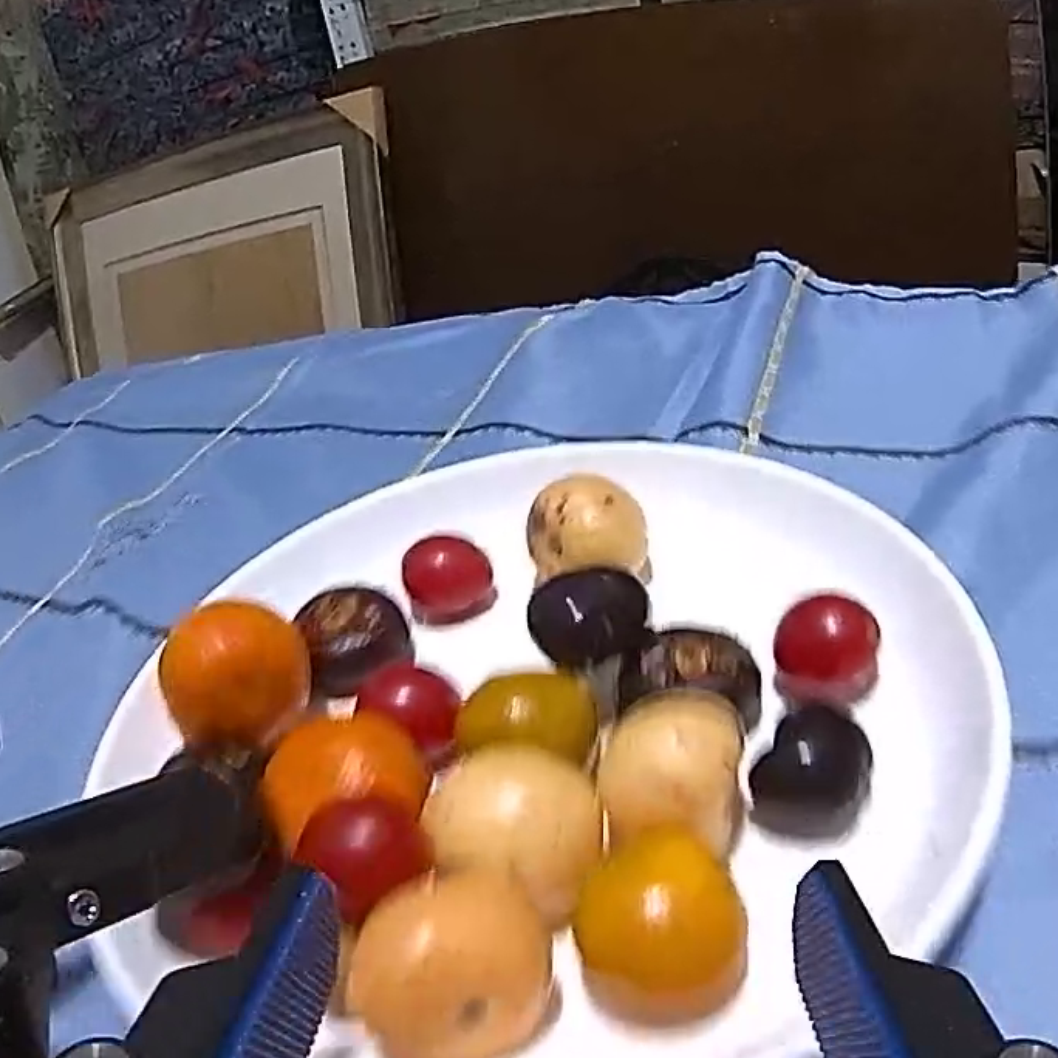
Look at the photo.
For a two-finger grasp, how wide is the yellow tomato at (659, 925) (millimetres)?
About 36 mm.
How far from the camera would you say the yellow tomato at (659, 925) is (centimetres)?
19 cm.
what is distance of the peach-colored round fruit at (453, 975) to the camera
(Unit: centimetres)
The peach-colored round fruit at (453, 975) sits about 18 cm away.
